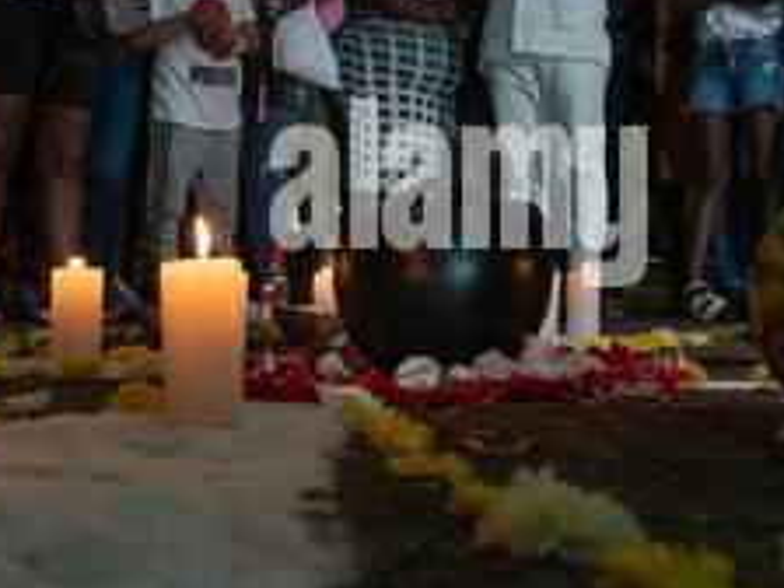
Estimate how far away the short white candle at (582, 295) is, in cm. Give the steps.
Edge pixels: (584, 261), (585, 338)
Real size ~ 22.7 cm
Size in pixels = sqrt((585 - 584)**2 + (338 - 261)**2) = 77 px
Focal length ~ 1380 px
Depth = focal length * real size / size in pixels = 1380 * 22.7 / 77 = 406.8 cm
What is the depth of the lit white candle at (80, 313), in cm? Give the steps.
Edge pixels: (77, 258), (74, 369)
Real size ~ 27.9 cm
Size in pixels = sqrt((77 - 74)**2 + (369 - 258)**2) = 111 px
Depth = focal length * real size / size in pixels = 1380 * 27.9 / 111 = 346.9 cm
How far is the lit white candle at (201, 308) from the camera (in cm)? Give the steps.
Edge pixels: (203, 216), (197, 423)
Real size ~ 35.0 cm
Size in pixels = sqrt((203 - 197)**2 + (423 - 216)**2) = 207 px
Depth = focal length * real size / size in pixels = 1380 * 35.0 / 207 = 233.3 cm
